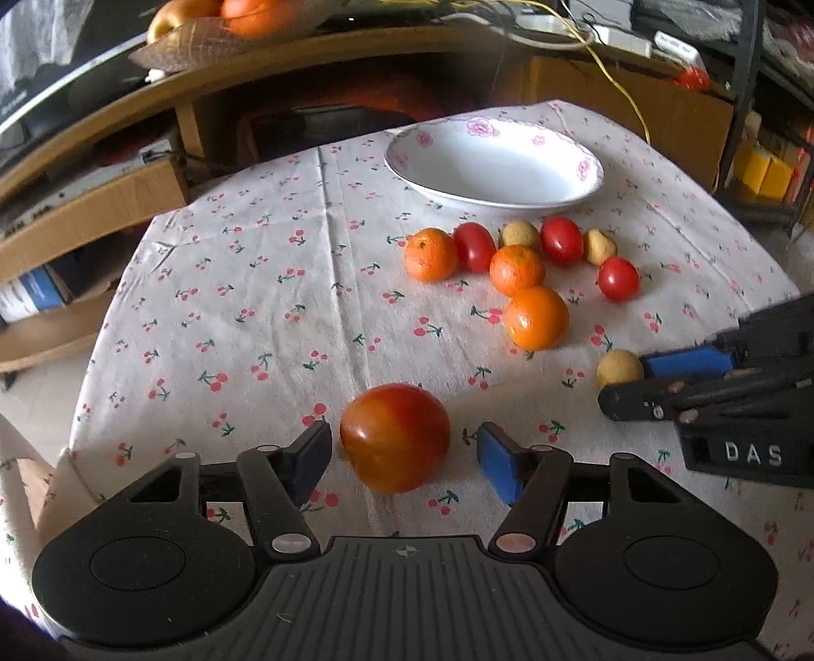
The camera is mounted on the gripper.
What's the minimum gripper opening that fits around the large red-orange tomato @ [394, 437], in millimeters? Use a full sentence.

In reality, the large red-orange tomato @ [394, 437] is 41 mm wide.

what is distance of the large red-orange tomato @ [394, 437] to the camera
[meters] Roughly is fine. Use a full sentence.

Relative to the camera, the large red-orange tomato @ [394, 437] sits at a depth of 0.13 m.

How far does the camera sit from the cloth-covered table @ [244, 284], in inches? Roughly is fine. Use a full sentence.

From the viewpoint of this photo, the cloth-covered table @ [244, 284] is 9 in away.

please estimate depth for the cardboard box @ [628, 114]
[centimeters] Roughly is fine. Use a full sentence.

Relative to the camera, the cardboard box @ [628, 114] sits at a depth of 39 cm.

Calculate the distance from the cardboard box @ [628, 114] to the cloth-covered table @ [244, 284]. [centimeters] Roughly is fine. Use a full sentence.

The distance of the cardboard box @ [628, 114] from the cloth-covered table @ [244, 284] is about 52 cm.

